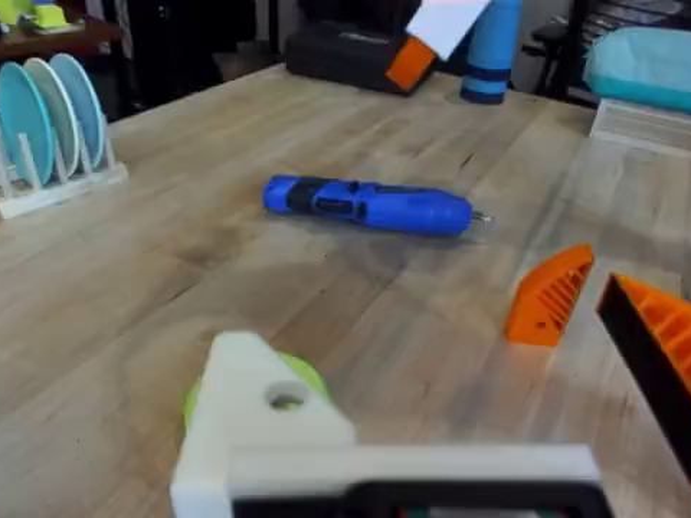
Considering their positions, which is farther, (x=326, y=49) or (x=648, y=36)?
(x=326, y=49)

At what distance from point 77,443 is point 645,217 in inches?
23.08

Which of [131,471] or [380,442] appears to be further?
[380,442]

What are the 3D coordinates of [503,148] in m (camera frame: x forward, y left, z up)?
(0.713, -0.215, 0.150)

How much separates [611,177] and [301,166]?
39.3cm

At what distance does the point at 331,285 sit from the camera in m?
0.450

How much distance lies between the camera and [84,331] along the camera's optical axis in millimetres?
389

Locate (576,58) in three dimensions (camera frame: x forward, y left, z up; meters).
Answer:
(1.698, -0.753, 0.654)

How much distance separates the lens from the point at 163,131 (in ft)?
2.230

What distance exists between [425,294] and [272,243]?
151 millimetres

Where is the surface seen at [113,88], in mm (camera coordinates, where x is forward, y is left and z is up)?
(2745, 1200, 881)

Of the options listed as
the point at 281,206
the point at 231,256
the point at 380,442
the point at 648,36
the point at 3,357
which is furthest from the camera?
the point at 648,36

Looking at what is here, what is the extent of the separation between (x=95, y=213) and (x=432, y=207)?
0.326m

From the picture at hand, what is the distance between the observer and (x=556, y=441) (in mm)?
337

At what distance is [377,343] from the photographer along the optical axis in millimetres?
398

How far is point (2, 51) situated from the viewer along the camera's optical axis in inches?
49.46

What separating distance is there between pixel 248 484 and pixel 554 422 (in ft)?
1.026

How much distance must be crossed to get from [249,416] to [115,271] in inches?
15.09

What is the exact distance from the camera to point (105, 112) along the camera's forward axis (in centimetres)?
269.6

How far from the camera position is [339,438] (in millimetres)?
101

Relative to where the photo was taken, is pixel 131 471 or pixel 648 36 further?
pixel 648 36

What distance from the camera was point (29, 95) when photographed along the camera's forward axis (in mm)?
497

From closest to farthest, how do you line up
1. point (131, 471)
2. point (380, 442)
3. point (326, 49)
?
point (131, 471) → point (380, 442) → point (326, 49)
